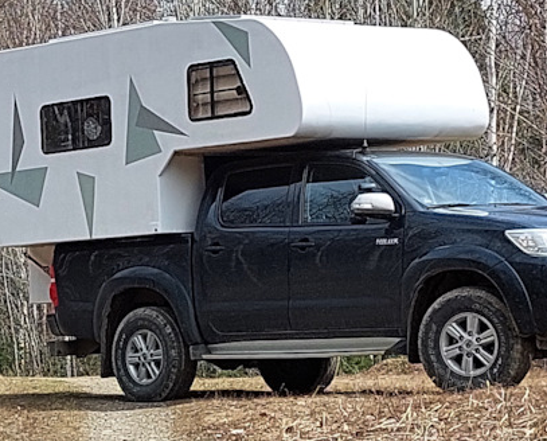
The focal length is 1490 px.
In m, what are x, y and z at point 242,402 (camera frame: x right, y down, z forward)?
(-0.25, 1.48, 12.15)

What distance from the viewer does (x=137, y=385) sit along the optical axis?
1328 centimetres

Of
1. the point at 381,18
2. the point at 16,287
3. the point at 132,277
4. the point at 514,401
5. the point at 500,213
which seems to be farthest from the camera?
the point at 16,287

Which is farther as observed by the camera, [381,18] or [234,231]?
[381,18]

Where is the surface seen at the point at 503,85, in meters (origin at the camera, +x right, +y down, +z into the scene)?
(4.21, -2.47, 27.25)

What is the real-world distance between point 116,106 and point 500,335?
4.36m

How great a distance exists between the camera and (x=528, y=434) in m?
8.31

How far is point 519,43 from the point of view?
26350mm

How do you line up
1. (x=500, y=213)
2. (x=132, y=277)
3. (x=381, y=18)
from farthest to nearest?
(x=381, y=18) → (x=132, y=277) → (x=500, y=213)

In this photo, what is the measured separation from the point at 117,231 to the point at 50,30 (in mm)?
22801

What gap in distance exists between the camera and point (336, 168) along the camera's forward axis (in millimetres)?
12045

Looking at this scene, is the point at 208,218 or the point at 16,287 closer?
the point at 208,218

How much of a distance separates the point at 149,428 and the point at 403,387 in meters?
2.60

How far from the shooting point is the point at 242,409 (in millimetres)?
11482

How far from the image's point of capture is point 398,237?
37.4ft

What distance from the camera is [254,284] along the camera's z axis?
1231 cm

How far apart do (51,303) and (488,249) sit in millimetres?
4981

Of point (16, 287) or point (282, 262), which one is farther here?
point (16, 287)

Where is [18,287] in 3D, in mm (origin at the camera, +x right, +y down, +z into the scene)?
(-5381, 1403, 31605)

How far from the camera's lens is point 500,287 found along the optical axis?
1069cm

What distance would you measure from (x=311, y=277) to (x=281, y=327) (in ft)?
1.82

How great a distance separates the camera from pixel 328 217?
11.9 metres

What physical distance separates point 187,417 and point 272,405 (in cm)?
68
